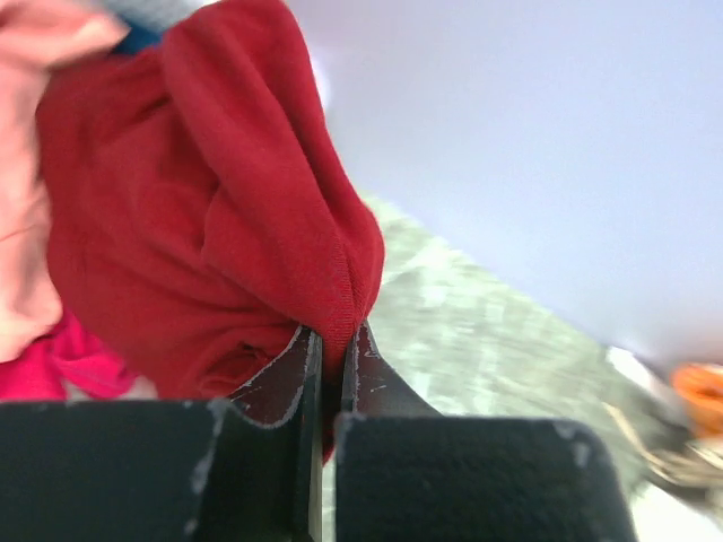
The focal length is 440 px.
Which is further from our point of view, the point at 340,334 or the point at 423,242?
the point at 423,242

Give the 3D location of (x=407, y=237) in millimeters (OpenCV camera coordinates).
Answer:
(58, -45, 548)

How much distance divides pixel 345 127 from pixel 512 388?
398 millimetres

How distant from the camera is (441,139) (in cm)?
42.6

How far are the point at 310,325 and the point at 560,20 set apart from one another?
0.917 feet

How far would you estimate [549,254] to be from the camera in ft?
1.726

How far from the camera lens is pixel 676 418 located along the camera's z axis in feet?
2.354

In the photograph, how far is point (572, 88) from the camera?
0.325 m

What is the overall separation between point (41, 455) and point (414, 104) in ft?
1.350

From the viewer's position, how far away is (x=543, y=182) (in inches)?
16.63

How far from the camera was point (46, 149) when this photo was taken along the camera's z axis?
0.295m

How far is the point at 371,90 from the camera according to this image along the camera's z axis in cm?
40.5

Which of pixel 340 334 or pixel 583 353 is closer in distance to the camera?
pixel 340 334

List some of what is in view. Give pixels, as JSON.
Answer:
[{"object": "dark red t-shirt", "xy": [205, 216]}]

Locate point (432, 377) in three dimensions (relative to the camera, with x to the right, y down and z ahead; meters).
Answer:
(0.087, 0.125, 0.533)

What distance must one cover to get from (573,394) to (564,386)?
22 mm

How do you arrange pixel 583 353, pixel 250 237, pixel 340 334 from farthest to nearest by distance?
pixel 583 353
pixel 250 237
pixel 340 334

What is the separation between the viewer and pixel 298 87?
166 millimetres
